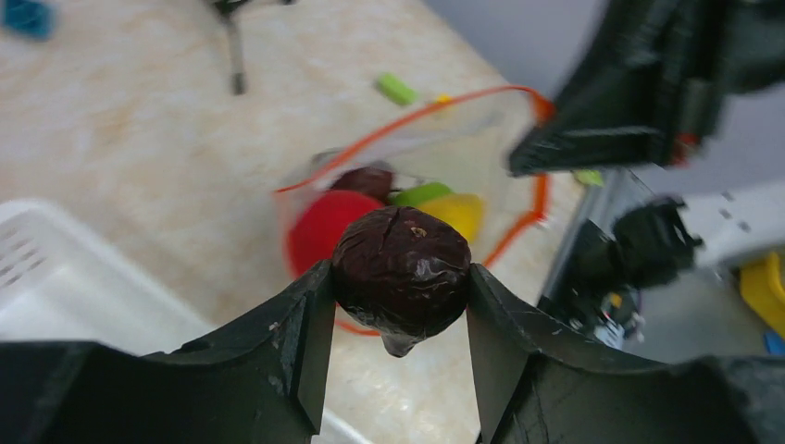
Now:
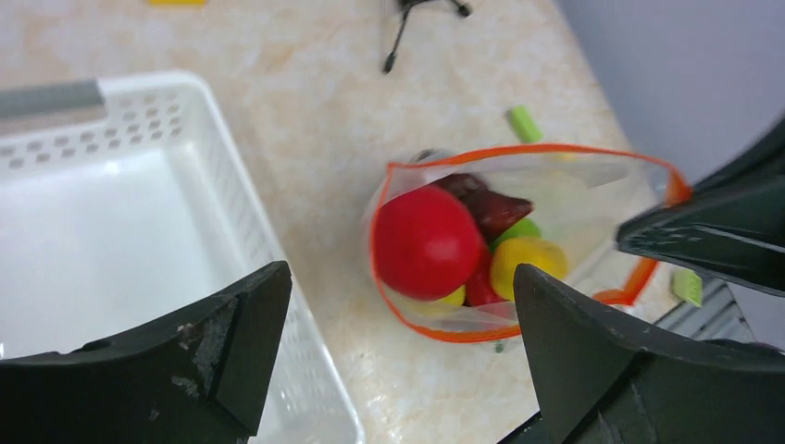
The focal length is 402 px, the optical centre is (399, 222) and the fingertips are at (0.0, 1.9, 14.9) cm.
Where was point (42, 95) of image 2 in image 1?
out of view
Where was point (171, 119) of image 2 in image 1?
[24, 255]
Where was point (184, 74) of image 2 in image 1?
[15, 204]
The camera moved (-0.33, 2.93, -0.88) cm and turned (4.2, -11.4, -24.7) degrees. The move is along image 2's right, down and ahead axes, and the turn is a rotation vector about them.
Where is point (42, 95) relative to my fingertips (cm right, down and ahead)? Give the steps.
In image 1: out of view, so can't triangulate
Depth ≈ 24.1 cm
Right of the camera ≈ -21.7 cm
Down from the camera ≈ -7.7 cm
From the fingertips = (right, down, depth) − fingertips = (-21.7, -7.7, 24.1) − (0.0, 1.9, 14.9) = (-21.7, -9.6, 9.2) cm
Is that point where the fingertips would close? no
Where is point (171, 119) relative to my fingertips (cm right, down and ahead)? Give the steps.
In image 1: (24, 255)
Lens distortion: small
With the camera's turn undone = (24, 255) rotated by (-4.2, 11.4, 24.7) degrees = (162, 156)
Shift in y = 156 − 119 = 37 px
Pixels from centre = 156 − 222 = -66 px
Depth = (focal length × move down − pixels from centre × move ahead) / shift = (402 × 2.93 − (-66) × (-0.88)) / 37 = (1177.86 − 58.08) / 37 = 1119.78 / 37 = 30.3 cm
Right of the camera ≈ -17.4 cm
Down from the camera ≈ -7.8 cm
From the fingertips = (right, down, depth) − fingertips = (-17.4, -7.8, 30.3) − (0.0, 1.9, 14.9) = (-17.4, -9.7, 15.4) cm
Is that point where the fingertips would close? no
